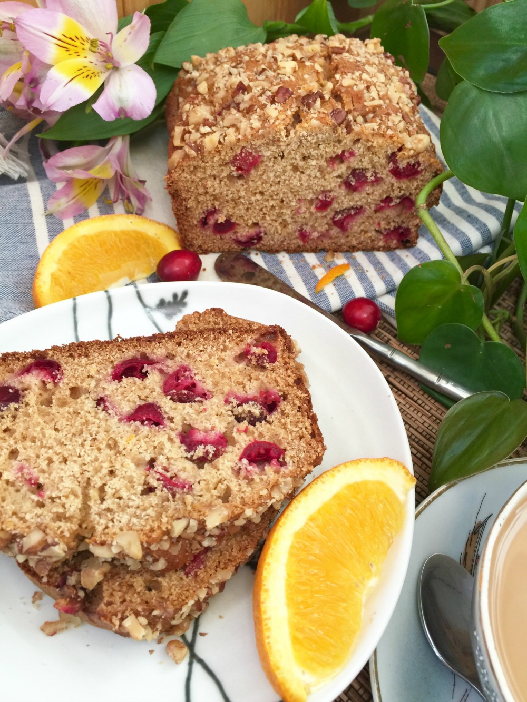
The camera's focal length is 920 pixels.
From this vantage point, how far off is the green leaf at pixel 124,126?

17 inches.

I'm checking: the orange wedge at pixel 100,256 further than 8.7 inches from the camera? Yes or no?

Yes.

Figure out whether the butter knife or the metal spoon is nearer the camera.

The metal spoon.

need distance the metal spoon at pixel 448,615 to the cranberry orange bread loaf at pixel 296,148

8 inches.

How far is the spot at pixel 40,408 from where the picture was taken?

13 inches.

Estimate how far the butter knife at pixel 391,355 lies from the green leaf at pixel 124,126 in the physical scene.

7 inches.

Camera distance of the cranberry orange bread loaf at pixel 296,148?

16 inches.

